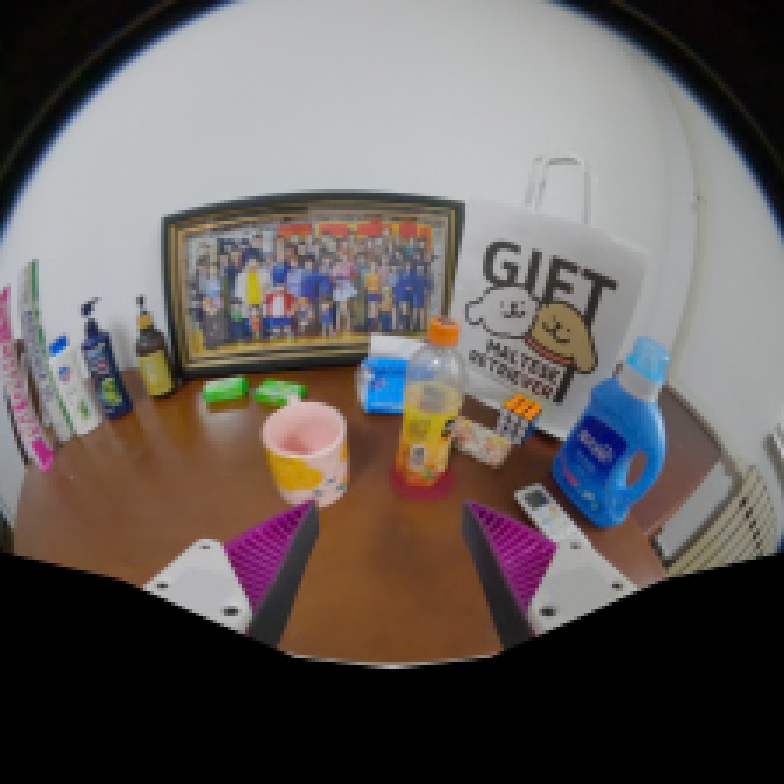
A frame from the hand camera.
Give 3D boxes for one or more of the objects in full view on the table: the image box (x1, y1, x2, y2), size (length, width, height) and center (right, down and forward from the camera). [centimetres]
pink mug: [259, 396, 350, 508], [9.5, 9.4, 9.3], [-10.1, 8.0, 35.2] cm

